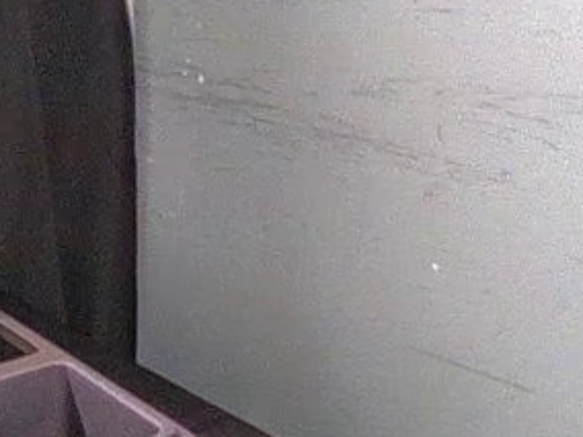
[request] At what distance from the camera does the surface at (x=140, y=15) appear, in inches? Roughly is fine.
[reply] Approx. 39 in
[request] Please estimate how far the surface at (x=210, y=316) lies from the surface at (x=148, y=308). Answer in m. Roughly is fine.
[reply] Approx. 0.12 m
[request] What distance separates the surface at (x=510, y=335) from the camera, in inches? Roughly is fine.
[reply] Approx. 31 in
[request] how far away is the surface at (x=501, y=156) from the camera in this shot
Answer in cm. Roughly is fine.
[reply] Approx. 75 cm
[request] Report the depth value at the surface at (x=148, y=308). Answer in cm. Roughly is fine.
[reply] Approx. 110 cm
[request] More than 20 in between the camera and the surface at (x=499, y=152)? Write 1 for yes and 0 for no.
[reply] 1
